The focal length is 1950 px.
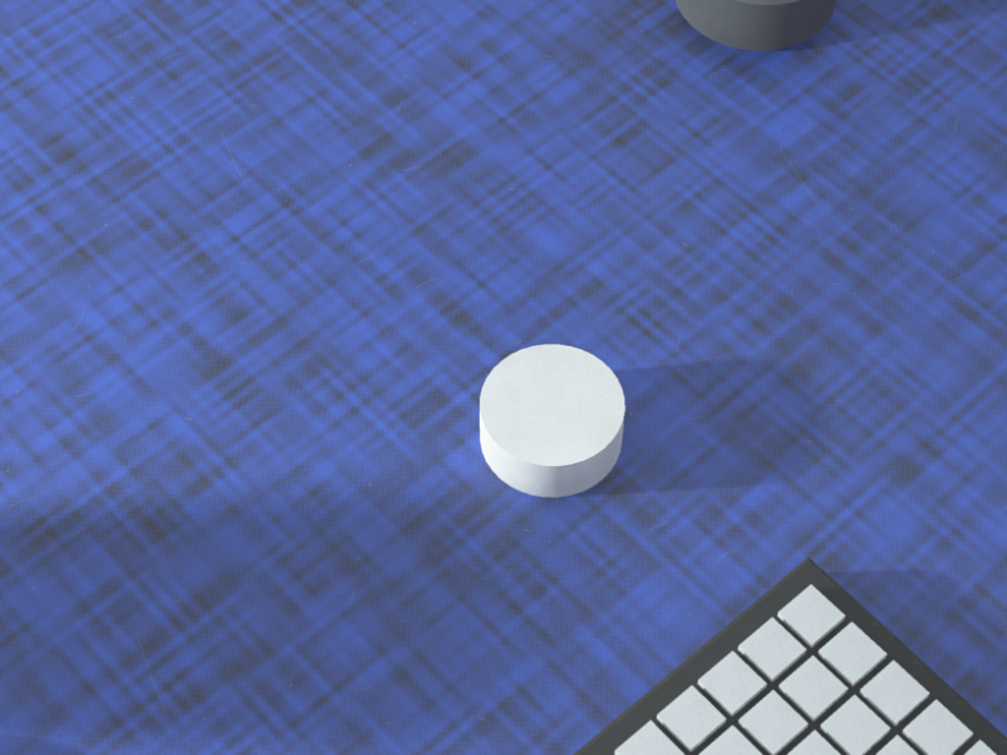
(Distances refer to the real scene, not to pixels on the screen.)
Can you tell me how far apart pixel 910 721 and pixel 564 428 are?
6.18 inches

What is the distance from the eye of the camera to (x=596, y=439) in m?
0.696

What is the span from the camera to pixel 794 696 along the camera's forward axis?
0.647 m

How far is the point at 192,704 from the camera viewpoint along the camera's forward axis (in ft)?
2.178

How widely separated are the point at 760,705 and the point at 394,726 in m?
0.123

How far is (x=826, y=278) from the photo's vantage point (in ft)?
2.505

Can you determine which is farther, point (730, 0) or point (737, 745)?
point (730, 0)

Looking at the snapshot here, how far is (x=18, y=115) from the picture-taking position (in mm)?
812

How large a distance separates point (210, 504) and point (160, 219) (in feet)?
0.443

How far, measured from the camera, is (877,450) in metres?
0.720

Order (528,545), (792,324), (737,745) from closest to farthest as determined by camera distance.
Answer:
1. (737,745)
2. (528,545)
3. (792,324)

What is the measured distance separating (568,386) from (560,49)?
0.188 m

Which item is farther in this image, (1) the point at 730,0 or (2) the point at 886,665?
(1) the point at 730,0

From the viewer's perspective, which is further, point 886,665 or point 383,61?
point 383,61

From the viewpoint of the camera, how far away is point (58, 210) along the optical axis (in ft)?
2.570

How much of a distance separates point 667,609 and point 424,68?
27.1 cm

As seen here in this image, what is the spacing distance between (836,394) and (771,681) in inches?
5.11

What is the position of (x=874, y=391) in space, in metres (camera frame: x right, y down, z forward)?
(0.139, 0.005, 0.734)

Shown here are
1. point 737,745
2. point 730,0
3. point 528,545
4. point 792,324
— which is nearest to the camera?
point 737,745

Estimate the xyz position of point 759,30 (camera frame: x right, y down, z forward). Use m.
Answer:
(0.107, -0.145, 0.816)

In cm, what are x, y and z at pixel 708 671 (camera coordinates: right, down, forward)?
(6.8, 9.8, 65.2)

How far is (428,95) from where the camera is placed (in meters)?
0.817

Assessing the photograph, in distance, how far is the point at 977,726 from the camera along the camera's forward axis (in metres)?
0.644
